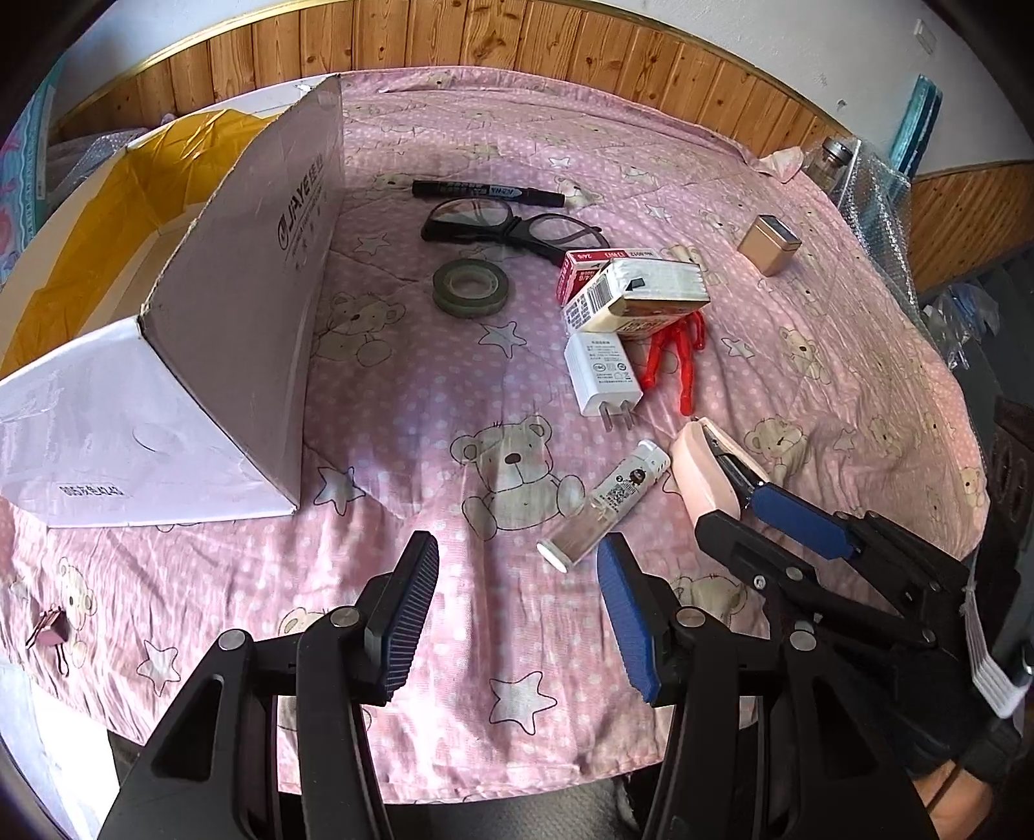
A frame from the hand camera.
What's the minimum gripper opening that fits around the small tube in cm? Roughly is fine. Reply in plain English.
I'd put it at 2 cm.

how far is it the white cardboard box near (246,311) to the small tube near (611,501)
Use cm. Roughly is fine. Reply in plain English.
About 17 cm apart.

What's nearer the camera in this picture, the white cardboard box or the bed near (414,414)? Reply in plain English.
The nearer one is the white cardboard box.

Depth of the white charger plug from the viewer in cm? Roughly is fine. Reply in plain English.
Estimated at 20 cm.

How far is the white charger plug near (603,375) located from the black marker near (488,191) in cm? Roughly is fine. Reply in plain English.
It comes to 22 cm.

